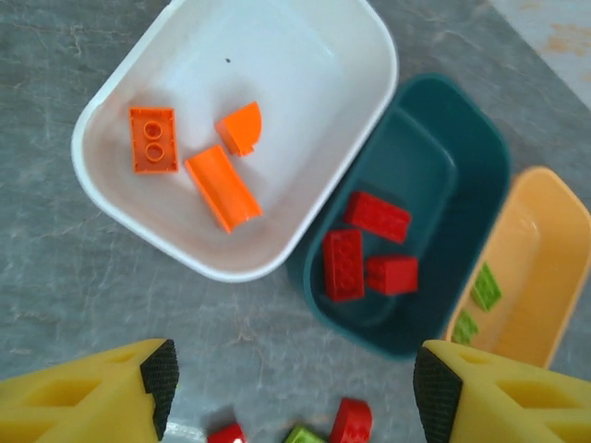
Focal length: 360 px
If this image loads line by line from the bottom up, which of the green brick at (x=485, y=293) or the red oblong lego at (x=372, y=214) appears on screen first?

the green brick

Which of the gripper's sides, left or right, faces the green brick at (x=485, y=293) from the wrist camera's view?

right

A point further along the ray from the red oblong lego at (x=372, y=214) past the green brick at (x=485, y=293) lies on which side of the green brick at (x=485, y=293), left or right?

right

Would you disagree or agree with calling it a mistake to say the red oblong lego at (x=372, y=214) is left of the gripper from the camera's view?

agree

